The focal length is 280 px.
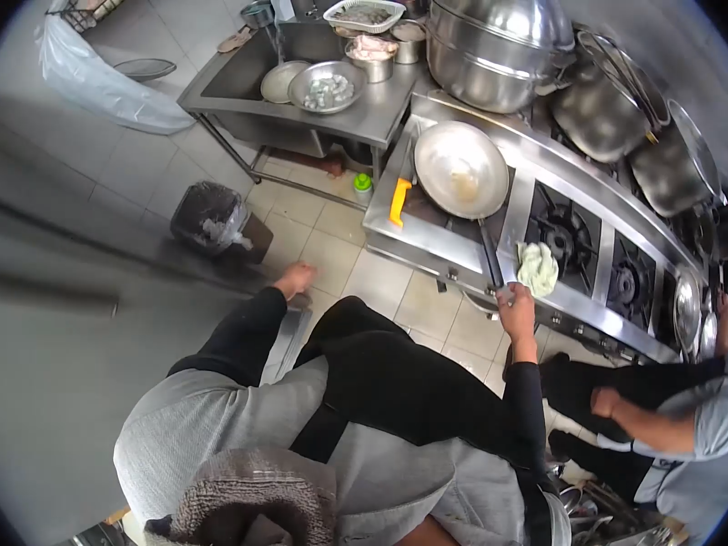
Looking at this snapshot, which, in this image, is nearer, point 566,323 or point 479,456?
point 479,456

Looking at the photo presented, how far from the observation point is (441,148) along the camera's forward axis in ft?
2.28

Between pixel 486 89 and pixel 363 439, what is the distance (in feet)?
2.87

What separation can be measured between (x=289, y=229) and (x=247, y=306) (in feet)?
3.96

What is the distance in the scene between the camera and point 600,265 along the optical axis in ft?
2.24

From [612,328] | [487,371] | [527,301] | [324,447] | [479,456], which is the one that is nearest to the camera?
[324,447]

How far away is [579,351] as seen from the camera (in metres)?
1.25

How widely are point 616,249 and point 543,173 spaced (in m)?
0.40

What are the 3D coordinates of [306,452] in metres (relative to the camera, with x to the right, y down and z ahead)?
(-0.038, 0.117, 0.153)

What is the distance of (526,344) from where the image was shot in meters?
0.47

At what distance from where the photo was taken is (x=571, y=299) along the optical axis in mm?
693

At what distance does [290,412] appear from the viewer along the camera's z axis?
178 millimetres

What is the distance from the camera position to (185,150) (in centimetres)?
95.0

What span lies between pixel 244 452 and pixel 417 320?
1390 mm

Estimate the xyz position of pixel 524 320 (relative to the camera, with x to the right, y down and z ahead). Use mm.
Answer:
(325, 94, 494)

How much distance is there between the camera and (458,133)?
0.68m

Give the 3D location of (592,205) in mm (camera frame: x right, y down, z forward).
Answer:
(796, -242, 714)

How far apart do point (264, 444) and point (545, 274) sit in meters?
0.76

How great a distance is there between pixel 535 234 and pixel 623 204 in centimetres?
52.8

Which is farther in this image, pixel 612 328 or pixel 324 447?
pixel 612 328

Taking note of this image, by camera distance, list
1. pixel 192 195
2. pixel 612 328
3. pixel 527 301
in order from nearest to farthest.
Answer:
1. pixel 527 301
2. pixel 612 328
3. pixel 192 195

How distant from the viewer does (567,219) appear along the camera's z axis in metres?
0.74

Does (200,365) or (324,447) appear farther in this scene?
(200,365)
